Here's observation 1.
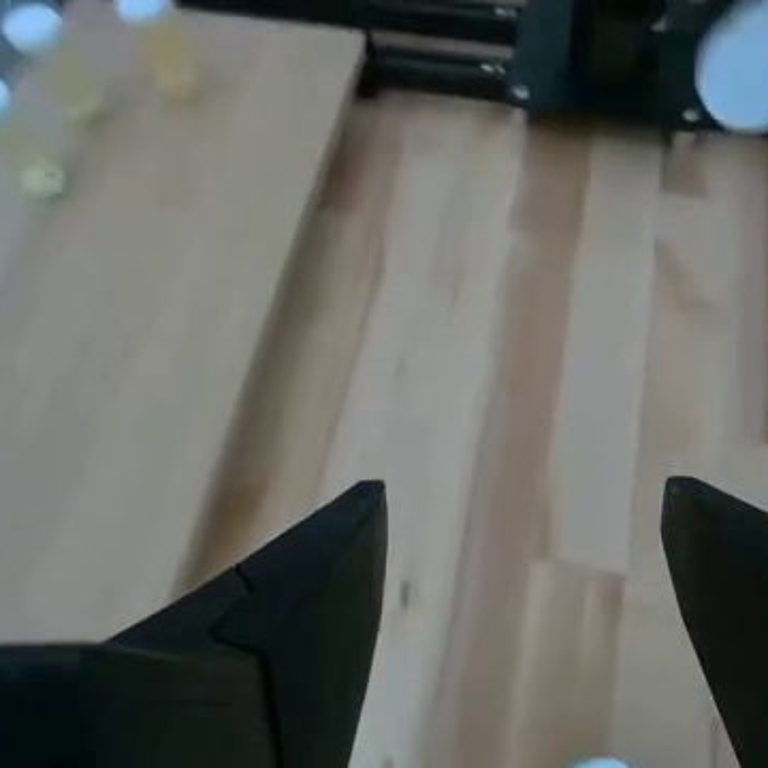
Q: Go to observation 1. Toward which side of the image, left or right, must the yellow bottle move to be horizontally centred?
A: right
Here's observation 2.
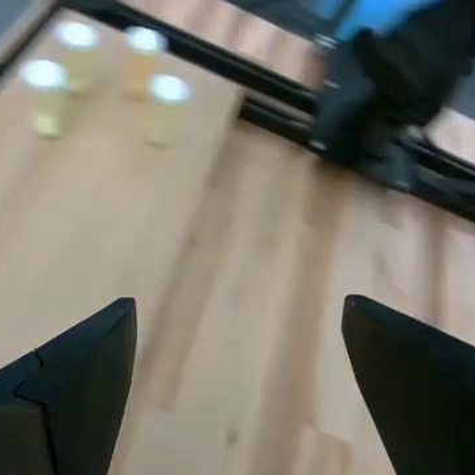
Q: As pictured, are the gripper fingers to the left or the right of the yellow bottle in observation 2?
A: right
